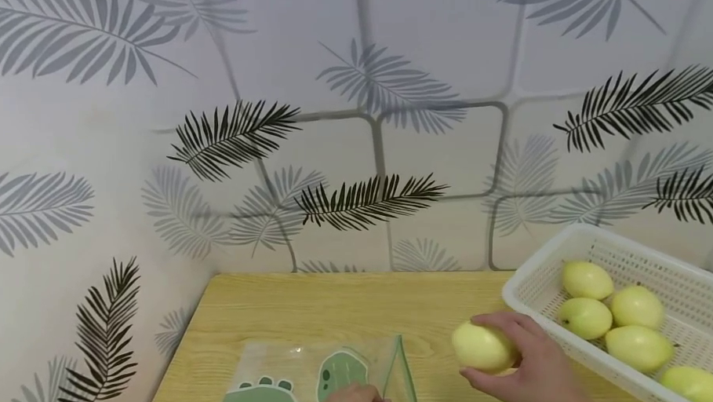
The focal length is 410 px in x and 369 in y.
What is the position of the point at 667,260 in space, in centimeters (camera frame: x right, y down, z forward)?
(52.2, 11.1, 66.4)

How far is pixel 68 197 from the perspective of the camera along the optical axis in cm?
53.4

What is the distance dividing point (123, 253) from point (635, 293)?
32.41 inches

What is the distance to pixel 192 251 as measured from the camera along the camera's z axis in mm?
801

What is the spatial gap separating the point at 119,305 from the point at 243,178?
0.946ft

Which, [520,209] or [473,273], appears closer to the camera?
[520,209]

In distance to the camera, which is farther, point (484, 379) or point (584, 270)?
point (584, 270)

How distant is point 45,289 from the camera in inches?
19.22

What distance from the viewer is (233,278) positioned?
86.6 cm

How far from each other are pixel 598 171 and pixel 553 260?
190mm

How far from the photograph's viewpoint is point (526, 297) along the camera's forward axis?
65.6 cm

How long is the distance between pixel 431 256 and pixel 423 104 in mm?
359

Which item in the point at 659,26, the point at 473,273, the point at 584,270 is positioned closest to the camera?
the point at 659,26

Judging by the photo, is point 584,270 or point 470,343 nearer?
point 470,343

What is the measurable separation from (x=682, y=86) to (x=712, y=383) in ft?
1.417

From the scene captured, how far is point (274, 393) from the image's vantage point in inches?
24.87

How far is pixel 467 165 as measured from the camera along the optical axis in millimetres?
663

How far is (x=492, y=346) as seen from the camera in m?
0.465

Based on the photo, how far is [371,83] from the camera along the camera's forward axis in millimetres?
568

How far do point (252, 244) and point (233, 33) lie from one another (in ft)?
1.446

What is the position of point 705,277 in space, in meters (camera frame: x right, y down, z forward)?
(0.554, 0.135, 0.625)

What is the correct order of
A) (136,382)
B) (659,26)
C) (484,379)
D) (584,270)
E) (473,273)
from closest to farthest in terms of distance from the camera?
(484,379) < (659,26) < (136,382) < (584,270) < (473,273)

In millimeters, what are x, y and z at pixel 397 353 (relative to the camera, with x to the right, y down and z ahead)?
(59, 241, 568)
